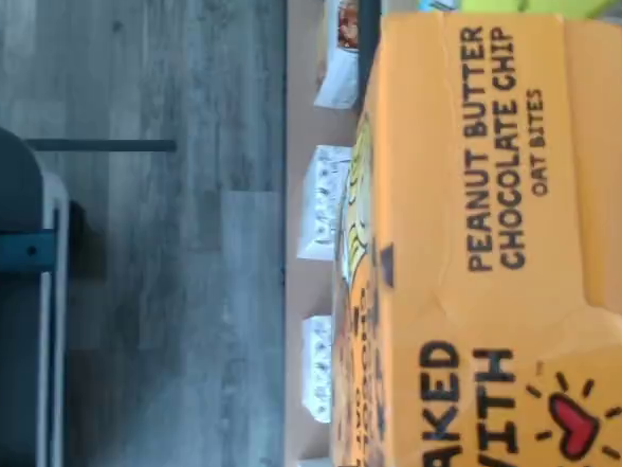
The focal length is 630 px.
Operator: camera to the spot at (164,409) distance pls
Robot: Approx. 949 millimeters.
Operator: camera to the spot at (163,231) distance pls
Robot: Approx. 990 millimeters.
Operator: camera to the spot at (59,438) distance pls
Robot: Approx. 709 millimeters.
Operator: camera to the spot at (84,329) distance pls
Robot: Approx. 961 millimeters.
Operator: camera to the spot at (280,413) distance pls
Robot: Approx. 958 millimeters.
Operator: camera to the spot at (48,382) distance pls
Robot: Approx. 664 millimeters.
